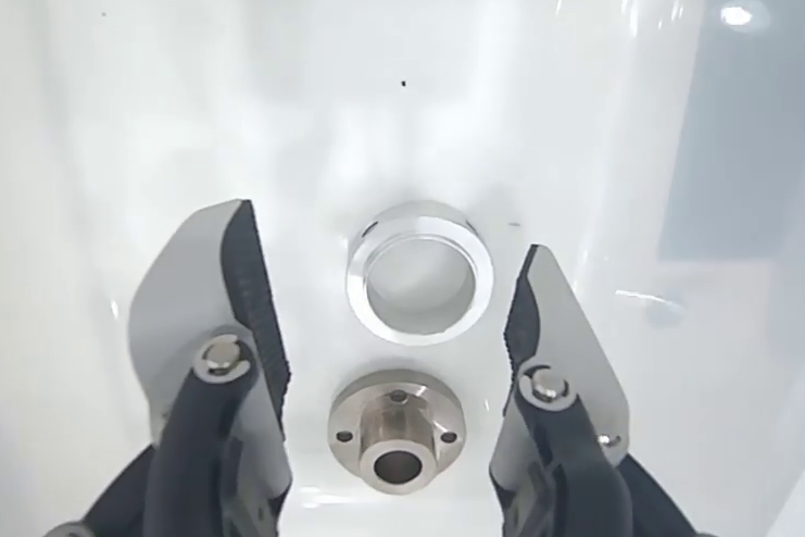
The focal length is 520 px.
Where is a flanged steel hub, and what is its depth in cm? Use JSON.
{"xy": [397, 427], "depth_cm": 19.4}
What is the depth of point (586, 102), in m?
0.161
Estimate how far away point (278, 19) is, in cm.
15.1
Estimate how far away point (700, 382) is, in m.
0.212
